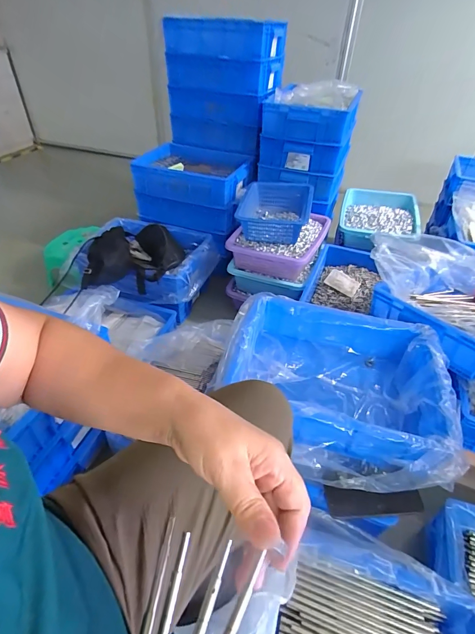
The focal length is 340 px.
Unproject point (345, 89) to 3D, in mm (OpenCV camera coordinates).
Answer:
(402, -848, 1276)

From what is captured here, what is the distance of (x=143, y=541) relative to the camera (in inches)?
14.38

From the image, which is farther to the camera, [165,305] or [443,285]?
[165,305]

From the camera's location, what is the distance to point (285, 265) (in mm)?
1115

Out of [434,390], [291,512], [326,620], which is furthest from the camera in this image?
[434,390]

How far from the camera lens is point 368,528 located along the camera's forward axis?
1.950ft

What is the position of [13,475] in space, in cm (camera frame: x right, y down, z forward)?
(-13.9, 9.8, 21.3)

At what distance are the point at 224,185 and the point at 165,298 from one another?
1.525 ft

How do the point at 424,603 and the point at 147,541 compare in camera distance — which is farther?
the point at 424,603

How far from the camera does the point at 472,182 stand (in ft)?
4.06

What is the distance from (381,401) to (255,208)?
0.86 meters

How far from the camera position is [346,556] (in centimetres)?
55.0

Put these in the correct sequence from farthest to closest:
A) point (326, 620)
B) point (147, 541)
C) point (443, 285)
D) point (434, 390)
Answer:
1. point (443, 285)
2. point (434, 390)
3. point (326, 620)
4. point (147, 541)

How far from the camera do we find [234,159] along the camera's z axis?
4.786 feet

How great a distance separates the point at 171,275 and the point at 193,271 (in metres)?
0.10

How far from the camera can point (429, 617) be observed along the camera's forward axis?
0.53 meters

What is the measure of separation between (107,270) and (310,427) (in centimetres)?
79.9

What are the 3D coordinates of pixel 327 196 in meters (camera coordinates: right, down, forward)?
(0.346, -0.462, 1.311)

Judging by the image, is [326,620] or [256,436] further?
[326,620]

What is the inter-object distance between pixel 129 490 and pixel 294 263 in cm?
84.1

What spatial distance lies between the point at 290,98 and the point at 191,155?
1.601 ft

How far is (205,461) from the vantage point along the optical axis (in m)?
0.24

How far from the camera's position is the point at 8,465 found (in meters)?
0.21
